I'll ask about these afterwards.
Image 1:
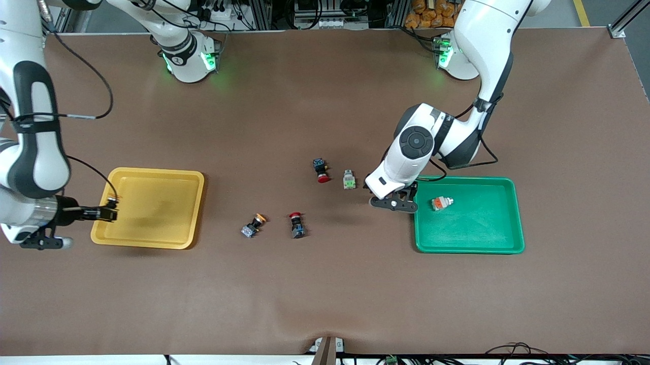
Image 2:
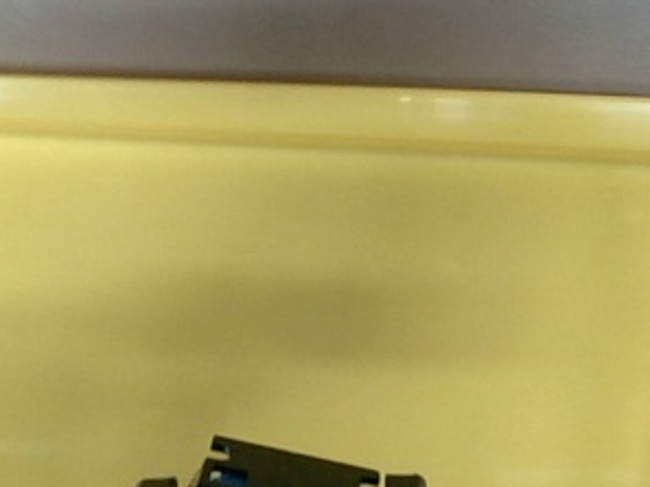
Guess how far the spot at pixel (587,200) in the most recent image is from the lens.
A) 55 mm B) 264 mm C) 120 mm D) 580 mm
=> B
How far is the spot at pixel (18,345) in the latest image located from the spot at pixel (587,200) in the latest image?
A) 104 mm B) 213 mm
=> B
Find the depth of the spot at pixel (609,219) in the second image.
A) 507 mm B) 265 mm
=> B
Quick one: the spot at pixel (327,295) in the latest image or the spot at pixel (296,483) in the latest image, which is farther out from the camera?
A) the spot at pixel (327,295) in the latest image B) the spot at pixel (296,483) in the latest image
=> A
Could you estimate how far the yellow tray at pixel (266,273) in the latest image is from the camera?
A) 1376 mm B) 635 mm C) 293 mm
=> C
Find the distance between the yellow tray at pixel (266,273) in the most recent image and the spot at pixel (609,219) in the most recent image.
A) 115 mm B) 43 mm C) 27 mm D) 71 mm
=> A
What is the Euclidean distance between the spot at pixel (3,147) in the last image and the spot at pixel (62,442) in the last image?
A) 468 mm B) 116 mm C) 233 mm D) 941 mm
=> B
